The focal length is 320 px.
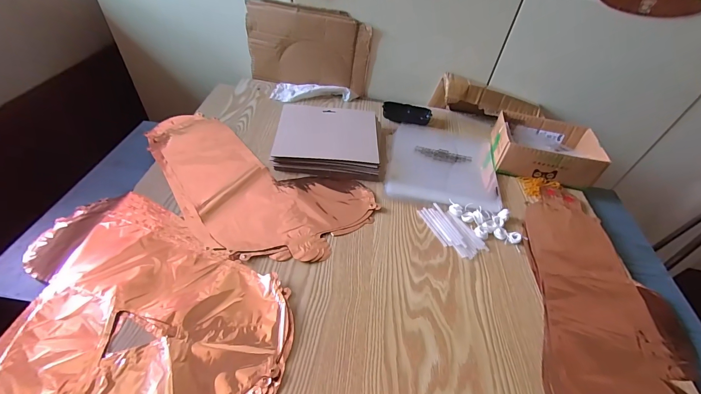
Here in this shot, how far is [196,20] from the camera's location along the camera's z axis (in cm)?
84.5

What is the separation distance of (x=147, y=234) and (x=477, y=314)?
486 mm

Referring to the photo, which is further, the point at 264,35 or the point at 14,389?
the point at 264,35

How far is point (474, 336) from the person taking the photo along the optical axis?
0.41m

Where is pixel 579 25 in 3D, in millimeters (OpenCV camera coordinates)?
(484, -364, 678)

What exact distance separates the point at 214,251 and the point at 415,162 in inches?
15.74

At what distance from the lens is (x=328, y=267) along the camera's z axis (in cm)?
46.1

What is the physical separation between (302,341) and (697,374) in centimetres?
51.6

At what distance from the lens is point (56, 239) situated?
479 millimetres

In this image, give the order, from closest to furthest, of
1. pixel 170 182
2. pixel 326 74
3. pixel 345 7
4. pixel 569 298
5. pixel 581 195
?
1. pixel 569 298
2. pixel 170 182
3. pixel 581 195
4. pixel 345 7
5. pixel 326 74

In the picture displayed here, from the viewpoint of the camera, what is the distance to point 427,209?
0.55 m

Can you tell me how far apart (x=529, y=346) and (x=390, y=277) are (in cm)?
19.3

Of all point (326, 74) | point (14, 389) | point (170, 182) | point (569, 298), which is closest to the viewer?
point (14, 389)

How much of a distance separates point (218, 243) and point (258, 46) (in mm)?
521

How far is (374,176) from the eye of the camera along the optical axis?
0.59m

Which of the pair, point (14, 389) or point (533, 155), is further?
point (533, 155)

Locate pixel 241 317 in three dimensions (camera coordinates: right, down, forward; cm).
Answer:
(-13.5, 14.9, 39.6)

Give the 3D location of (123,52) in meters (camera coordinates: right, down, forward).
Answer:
(-0.623, -0.398, 0.878)

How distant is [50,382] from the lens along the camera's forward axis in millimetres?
336

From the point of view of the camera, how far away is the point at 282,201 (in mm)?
538

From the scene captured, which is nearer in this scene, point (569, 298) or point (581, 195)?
point (569, 298)

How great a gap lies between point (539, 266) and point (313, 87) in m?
0.61

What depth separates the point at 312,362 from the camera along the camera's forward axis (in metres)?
0.37
